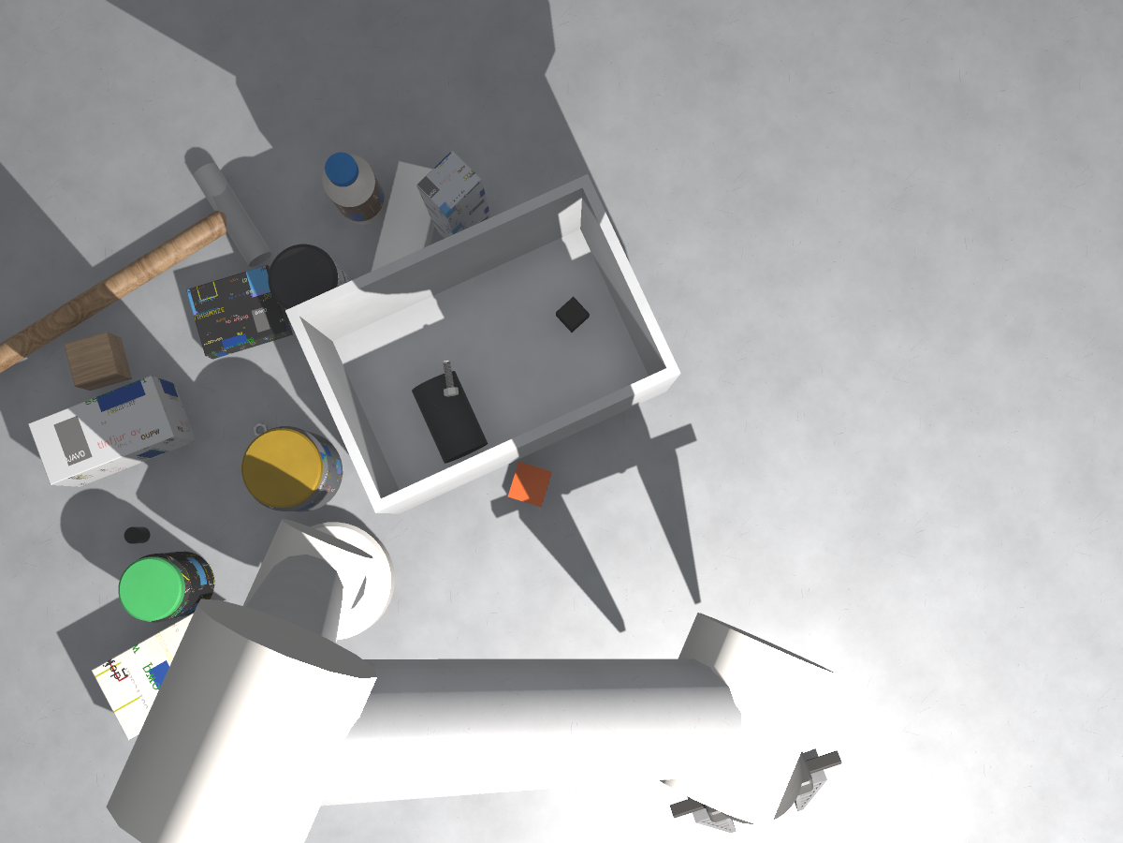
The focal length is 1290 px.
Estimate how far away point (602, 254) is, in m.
1.25
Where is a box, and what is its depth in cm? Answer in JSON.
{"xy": [454, 196], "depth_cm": 114.9}
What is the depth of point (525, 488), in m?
1.30
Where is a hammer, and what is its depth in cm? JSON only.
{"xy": [148, 266], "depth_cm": 130.8}
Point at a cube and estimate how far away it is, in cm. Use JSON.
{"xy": [572, 314], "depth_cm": 130.1}
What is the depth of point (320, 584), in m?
0.95
